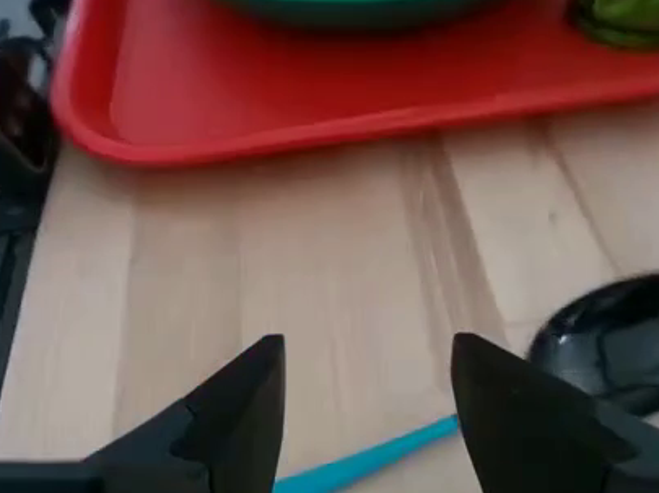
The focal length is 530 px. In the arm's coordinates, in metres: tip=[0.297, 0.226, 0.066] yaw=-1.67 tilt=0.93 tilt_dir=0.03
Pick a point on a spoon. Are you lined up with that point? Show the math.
Spoon: at (640, 335)
Where the gripper would land if lowered straight down: (386, 436)
Error right in the image ≈ 0.079 m
Error up in the image ≈ 0.024 m
Image right, in the arm's axes = (cos(yaw), sin(yaw)) = (cos(-1.67), sin(-1.67)) = (-0.099, -0.995)
Image up, in the arm's axes = (-sin(yaw), cos(yaw)) = (0.995, -0.099)
Move = error right * image right + error up * image up = 0.079 * (-0.099, -0.995) + 0.024 * (0.995, -0.099) = (0.016, -0.081) m
Goal = tip + move = (0.297, 0.226) + (0.016, -0.081) = (0.313, 0.145) m
Distance to move = sqrt(0.016^2 + (-0.081)^2) = 0.083 m
Lined up (within 0.02 m)? 0.083 >= 0.02, so no
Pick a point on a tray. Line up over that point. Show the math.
Tray: at (217, 108)
Where the gripper would land if lowered straight down: (386, 436)
Error right in the image ≈ -0.072 m
Error up in the image ≈ 0.163 m
Image right, in the arm's axes = (cos(yaw), sin(yaw)) = (cos(-1.67), sin(-1.67)) = (-0.099, -0.995)
Image up, in the arm's axes = (-sin(yaw), cos(yaw)) = (0.995, -0.099)
Move = error right * image right + error up * image up = -0.072 * (-0.099, -0.995) + 0.163 * (0.995, -0.099) = (0.169, 0.056) m
Goal = tip + move = (0.297, 0.226) + (0.169, 0.056) = (0.466, 0.282) m
Distance to move = sqrt(0.169^2 + 0.056^2) = 0.178 m
Already lined up (within 0.02 m)? 0.178 >= 0.02, so no
